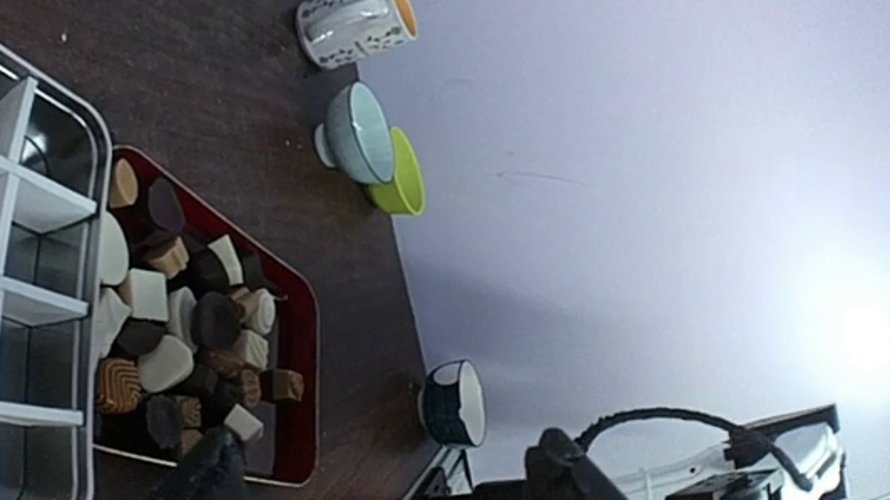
Where should a highlight box go to cover the red tray at [283, 459], right or left?
1) left
2) right
Answer: 1
Would cropping away the right half of the photo leave the part of the red tray at [283, 459] in it?
1) no
2) yes
Answer: 2
